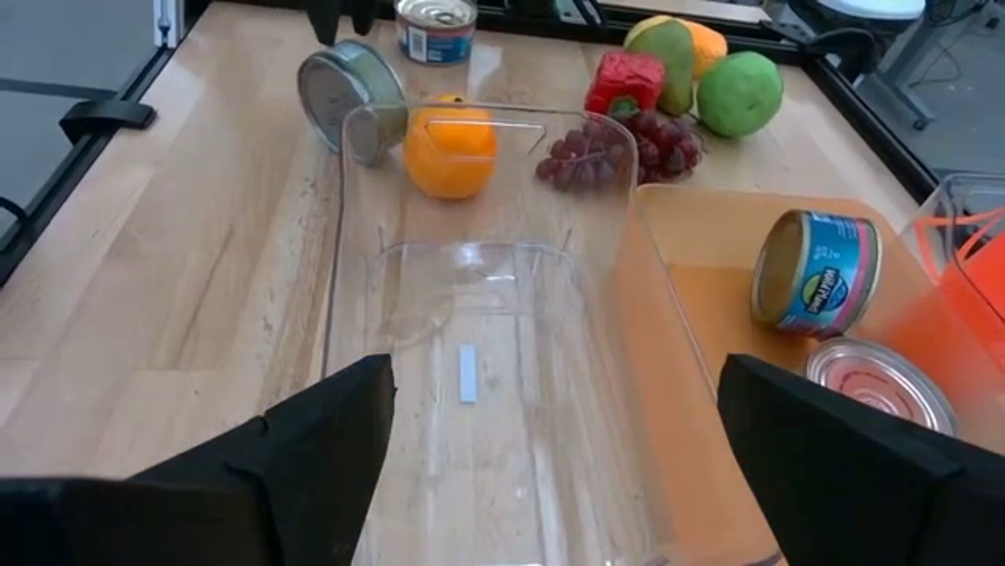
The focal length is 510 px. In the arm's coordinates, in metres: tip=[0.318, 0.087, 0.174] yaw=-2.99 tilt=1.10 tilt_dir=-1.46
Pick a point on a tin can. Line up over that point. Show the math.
Tin can: pixel (853, 367)
Going straight down, the gripper lands: below the image
Error right in the image ~ 0.209 m
Error up in the image ~ 0.107 m
Image right, in the arm's axes = (cos(yaw), sin(yaw)) = (cos(-2.99), sin(-2.99)) = (-0.989, -0.151)
Image up, in the arm's axes = (-sin(yaw), cos(yaw)) = (0.151, -0.989)
Move = error right * image right + error up * image up = 0.209 * (-0.989, -0.151) + 0.107 * (0.151, -0.989) = (-0.191, -0.137) m
New position = tip + move = (0.318, 0.087) + (-0.191, -0.137) = (0.127, -0.050) m
Length of the move = sqrt((-0.191)**2 + (-0.137)**2) = 0.235 m
Lined up already (within 0.02 m)? 0.235 >= 0.02, so no
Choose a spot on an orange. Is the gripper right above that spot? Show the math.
Orange: pixel (448, 148)
Going straight down, the gripper lands: below the image
Error right in the image ~ -0.042 m
Error up in the image ~ 0.246 m
Image right, in the arm's axes = (cos(yaw), sin(yaw)) = (cos(-2.99), sin(-2.99)) = (-0.989, -0.151)
Image up, in the arm's axes = (-sin(yaw), cos(yaw)) = (0.151, -0.989)
Move = error right * image right + error up * image up = -0.042 * (-0.989, -0.151) + 0.246 * (0.151, -0.989) = (0.079, -0.237) m
New position = tip + move = (0.318, 0.087) + (0.079, -0.237) = (0.397, -0.150) m
Length of the move = sqrt(0.079**2 + (-0.237)**2) = 0.250 m
Lined up (within 0.02 m)? 0.250 >= 0.02, so no
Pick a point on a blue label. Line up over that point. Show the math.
Blue label: pixel (825, 301)
Going straight down, the gripper lands: below the image
Error right in the image ~ 0.191 m
Error up in the image ~ 0.137 m
Image right, in the arm's axes = (cos(yaw), sin(yaw)) = (cos(-2.99), sin(-2.99)) = (-0.989, -0.151)
Image up, in the arm's axes = (-sin(yaw), cos(yaw)) = (0.151, -0.989)
Move = error right * image right + error up * image up = 0.191 * (-0.989, -0.151) + 0.137 * (0.151, -0.989) = (-0.168, -0.164) m
New position = tip + move = (0.318, 0.087) + (-0.168, -0.164) = (0.150, -0.077) m
Length of the move = sqrt((-0.168)**2 + (-0.164)**2) = 0.235 m
Lined up already (within 0.02 m)? 0.235 >= 0.02, so no
